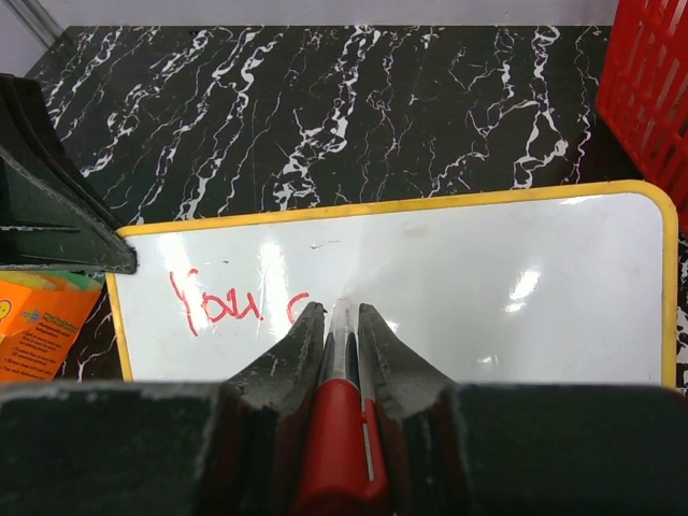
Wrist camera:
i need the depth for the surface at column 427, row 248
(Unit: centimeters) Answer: 20.3 cm
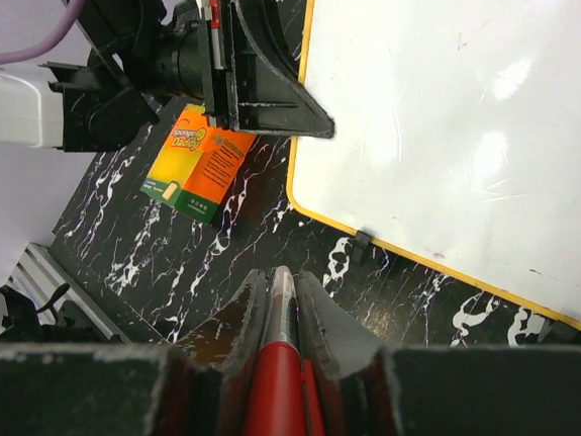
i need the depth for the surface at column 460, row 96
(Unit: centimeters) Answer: 27.0 cm
